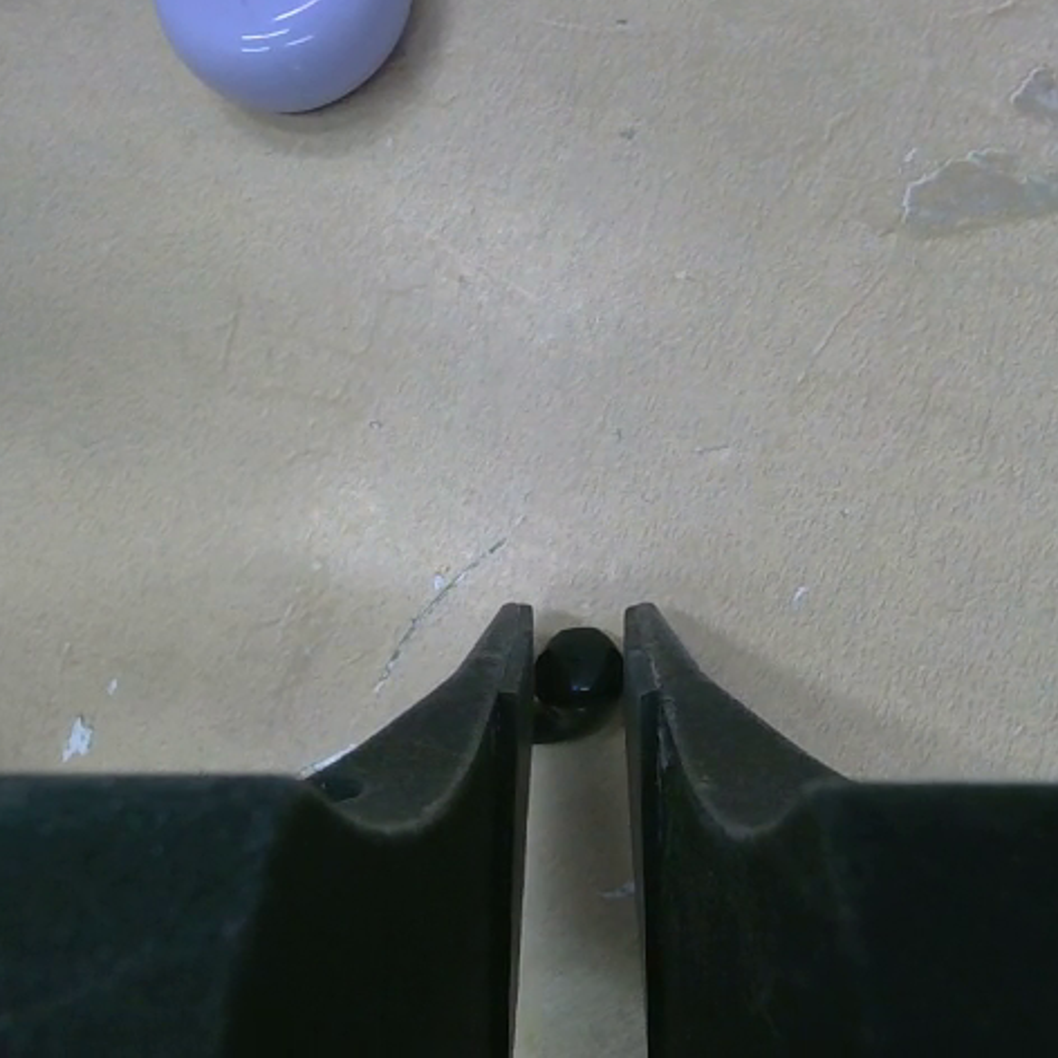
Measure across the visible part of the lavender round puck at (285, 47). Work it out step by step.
Actual size ≈ 4.1 cm
Opposite edges: (173, 47), (393, 47)
Apparent size = 393 − 173 = 220 px
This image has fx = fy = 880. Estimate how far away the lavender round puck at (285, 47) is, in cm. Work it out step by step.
Depth = focal length × actual size / apparent size = 880 × 4.1 / 220 = 16.4 cm
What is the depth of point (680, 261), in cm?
16.0
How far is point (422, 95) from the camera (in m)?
0.171
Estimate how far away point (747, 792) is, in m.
0.074
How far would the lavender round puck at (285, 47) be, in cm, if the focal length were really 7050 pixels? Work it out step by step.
Depth = focal length × actual size / apparent size = 7050 × 4.1 / 220 = 131.4 cm
